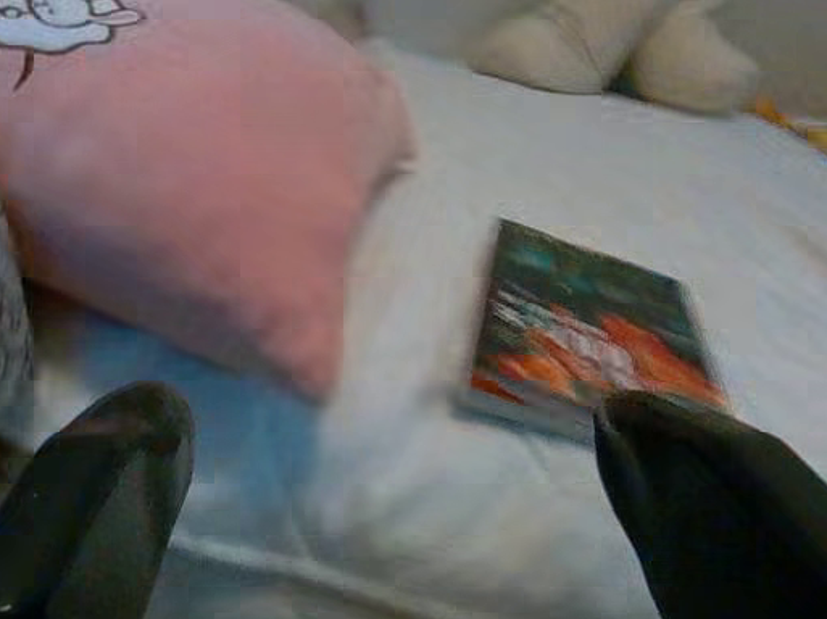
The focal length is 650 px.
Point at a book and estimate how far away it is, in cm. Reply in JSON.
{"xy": [587, 331], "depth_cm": 37.9}
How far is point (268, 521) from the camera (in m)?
0.306
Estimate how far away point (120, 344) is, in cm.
31.6
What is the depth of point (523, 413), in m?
0.318
